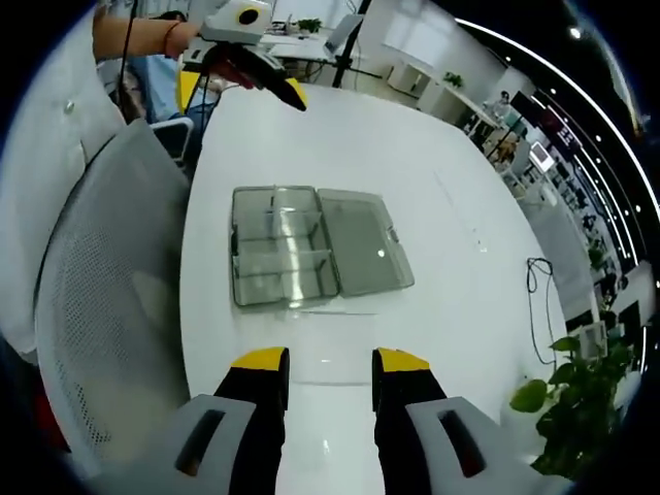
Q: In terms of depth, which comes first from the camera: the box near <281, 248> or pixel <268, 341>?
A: Pixel <268, 341>
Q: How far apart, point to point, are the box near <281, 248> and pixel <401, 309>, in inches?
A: Approx. 7.6 inches
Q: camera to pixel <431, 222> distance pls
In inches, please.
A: Approx. 16.3 inches
